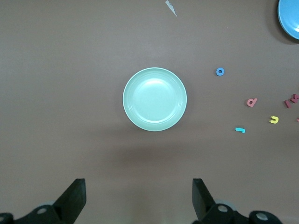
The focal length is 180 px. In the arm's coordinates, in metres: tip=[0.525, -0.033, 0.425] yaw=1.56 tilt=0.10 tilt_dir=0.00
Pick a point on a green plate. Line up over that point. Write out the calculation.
Green plate: at (155, 99)
Where the gripper would land: (147, 108)
Offset right in the picture ≈ 0.025 m
Offset up in the picture ≈ 0.028 m
Picture right, in the arm's axes = (cos(yaw), sin(yaw)) = (cos(1.56), sin(1.56)) = (0.011, 1.000)
Picture up, in the arm's axes = (-sin(yaw), cos(yaw)) = (-1.000, 0.011)
Move = offset right × picture right + offset up × picture up = 0.025 × (0.011, 1.000) + 0.028 × (-1.000, 0.011) = (-0.028, 0.025) m
Target = tip + move = (0.525, -0.033) + (-0.028, 0.025) = (0.497, -0.008) m
Distance to move = √((-0.028)² + 0.025²) = 0.038 m
Lined up to begin with (within 0.02 m)? 0.038 ≥ 0.02, so no
